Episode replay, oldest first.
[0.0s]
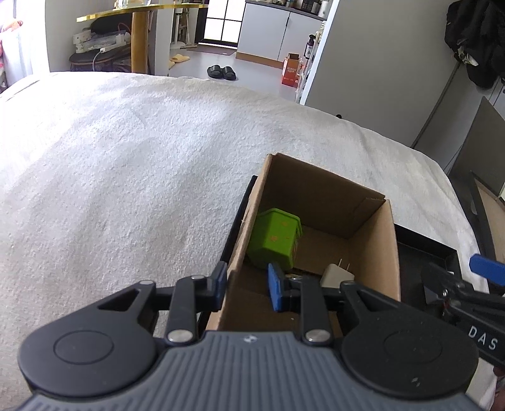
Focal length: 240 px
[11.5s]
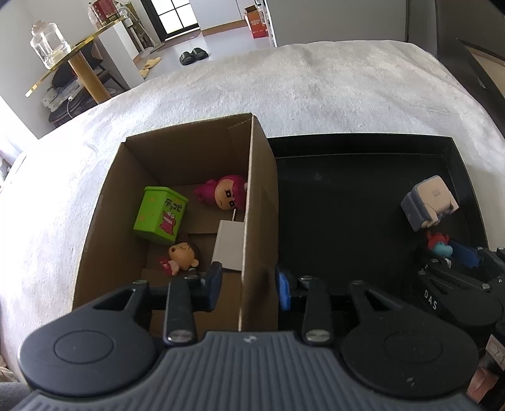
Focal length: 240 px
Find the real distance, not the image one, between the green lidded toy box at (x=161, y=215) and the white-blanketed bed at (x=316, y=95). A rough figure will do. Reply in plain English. The vector from the green lidded toy box at (x=161, y=215) to the white-blanketed bed at (x=316, y=95) has a length of 0.33 meters.
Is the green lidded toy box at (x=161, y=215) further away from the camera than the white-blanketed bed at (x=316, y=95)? no
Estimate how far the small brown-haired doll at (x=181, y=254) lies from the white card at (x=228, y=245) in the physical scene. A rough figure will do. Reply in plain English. Straight-line distance, the white card at (x=228, y=245) to the small brown-haired doll at (x=181, y=254): 0.05 meters.
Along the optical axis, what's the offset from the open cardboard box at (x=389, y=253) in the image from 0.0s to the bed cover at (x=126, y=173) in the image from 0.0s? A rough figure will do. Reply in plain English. The offset in depth of the bed cover at (x=126, y=173) in the image from 0.0s relative to the open cardboard box at (x=389, y=253) in the image from 0.0s is 0.12 meters.
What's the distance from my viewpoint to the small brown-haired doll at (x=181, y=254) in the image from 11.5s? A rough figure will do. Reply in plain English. The distance from the camera to the small brown-haired doll at (x=181, y=254) in the image from 11.5s comes out to 0.22 meters.
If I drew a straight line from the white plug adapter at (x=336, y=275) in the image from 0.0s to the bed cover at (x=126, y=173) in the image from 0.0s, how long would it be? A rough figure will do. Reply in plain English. The direct distance between the white plug adapter at (x=336, y=275) in the image from 0.0s and the bed cover at (x=126, y=173) in the image from 0.0s works out to 0.33 meters.
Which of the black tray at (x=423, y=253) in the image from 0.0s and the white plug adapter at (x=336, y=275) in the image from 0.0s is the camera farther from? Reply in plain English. When the black tray at (x=423, y=253) in the image from 0.0s and the white plug adapter at (x=336, y=275) in the image from 0.0s are compared by camera distance, the farther is the black tray.
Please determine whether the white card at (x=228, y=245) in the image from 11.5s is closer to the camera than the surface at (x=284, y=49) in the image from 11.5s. yes
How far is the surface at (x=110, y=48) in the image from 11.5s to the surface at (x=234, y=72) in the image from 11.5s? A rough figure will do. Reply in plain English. From the surface at (x=110, y=48) in the image from 11.5s to the surface at (x=234, y=72) in the image from 11.5s it is 1.43 meters.
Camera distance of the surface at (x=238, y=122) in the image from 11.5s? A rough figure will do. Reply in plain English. The depth of the surface at (x=238, y=122) in the image from 11.5s is 0.21 meters.
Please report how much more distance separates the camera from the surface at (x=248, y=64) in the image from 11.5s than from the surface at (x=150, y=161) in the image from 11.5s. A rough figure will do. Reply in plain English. Subtracting the depth of the surface at (x=150, y=161) in the image from 11.5s from that of the surface at (x=248, y=64) in the image from 11.5s gives 0.23 meters.
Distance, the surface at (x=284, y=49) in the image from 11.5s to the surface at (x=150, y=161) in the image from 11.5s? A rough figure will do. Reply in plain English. A straight line from the surface at (x=284, y=49) in the image from 11.5s to the surface at (x=150, y=161) in the image from 11.5s would be 0.47 meters long.
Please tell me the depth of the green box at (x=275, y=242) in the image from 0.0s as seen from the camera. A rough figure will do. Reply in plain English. The green box at (x=275, y=242) in the image from 0.0s is at a depth of 0.23 meters.
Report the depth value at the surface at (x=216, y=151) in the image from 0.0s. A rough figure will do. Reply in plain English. The range from the camera to the surface at (x=216, y=151) in the image from 0.0s is 0.41 meters.
